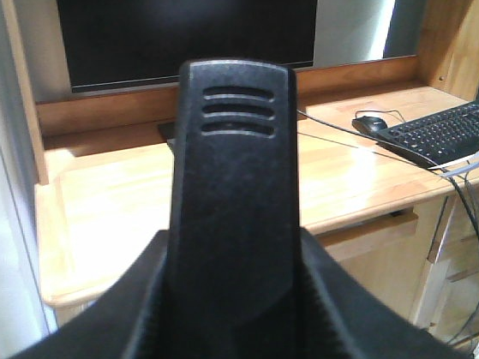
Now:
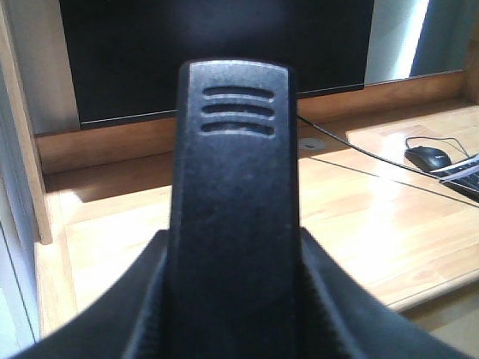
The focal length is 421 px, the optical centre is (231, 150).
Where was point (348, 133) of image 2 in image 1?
[307, 107]
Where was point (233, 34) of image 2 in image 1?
[197, 16]
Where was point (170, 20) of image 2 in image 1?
[143, 4]
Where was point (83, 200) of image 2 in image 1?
[75, 156]
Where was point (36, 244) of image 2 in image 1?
[35, 185]
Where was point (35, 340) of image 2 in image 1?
[35, 273]
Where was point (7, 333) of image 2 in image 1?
[12, 259]
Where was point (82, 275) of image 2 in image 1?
[73, 204]
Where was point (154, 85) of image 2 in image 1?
[132, 57]
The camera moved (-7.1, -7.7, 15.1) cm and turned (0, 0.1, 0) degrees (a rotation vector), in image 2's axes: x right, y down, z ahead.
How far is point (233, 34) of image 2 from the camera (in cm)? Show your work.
Same point in image 1: (197, 16)
Lens distortion: small
With the camera's turn undone = (197, 16) rotated by (0, -0.1, 0) degrees = (196, 16)
Shift in x = 196 - 233 = -37 px
Pixels from centre = 196 - 231 = -35 px
Depth = (focal length * move right - pixels from centre * move ahead) / shift = (421 * (-7.1) - (-35) * 15.1) / (-37) = (-2989.1 - (-528.5)) / (-37) = -2460.6 / (-37) = 66.5 cm
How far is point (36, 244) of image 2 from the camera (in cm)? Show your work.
Same point in image 1: (35, 185)
Lens distortion: small
With the camera's turn undone = (35, 185) rotated by (0, -0.1, 0) degrees = (34, 185)
Shift in y = 185 - 244 = -59 px
Pixels from centre = 185 - 150 = 35 px
Depth = (focal length * move down - pixels from centre * move ahead) / shift = (421 * (-7.7) - 35 * 15.1) / (-59) = (-3241.7 - 528.5) / (-59) = -3770.2 / (-59) = 63.9 cm
